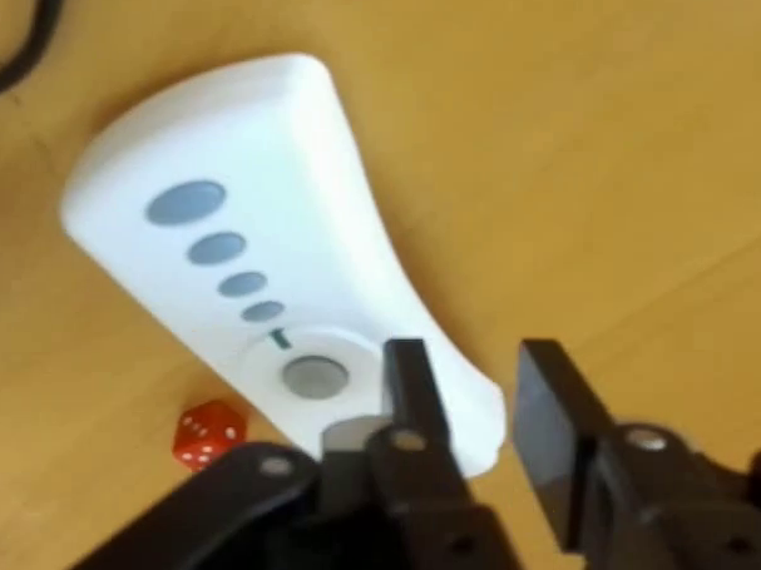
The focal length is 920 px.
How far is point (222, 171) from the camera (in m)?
0.174
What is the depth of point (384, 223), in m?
0.217
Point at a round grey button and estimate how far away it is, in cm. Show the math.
Pixel: (311, 375)
Opposite edges: (282, 378), (347, 378)
Size in pixels = 347 - 282 = 65 px
Physical size ≈ 1.6 cm
Depth = focal length * physical size / size in pixels = 920 * 1.6 / 65 = 22.6 cm
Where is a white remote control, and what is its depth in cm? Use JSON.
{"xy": [222, 216], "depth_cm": 18.2}
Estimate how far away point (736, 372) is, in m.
0.250
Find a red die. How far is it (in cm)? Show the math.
Pixel: (211, 429)
Opposite edges: (174, 454), (234, 411)
Size in pixels = sqrt((234 - 174)^2 + (454 - 411)^2) = 74 px
Physical size ≈ 2.2 cm
Depth = focal length * physical size / size in pixels = 920 * 2.2 / 74 = 27.4 cm
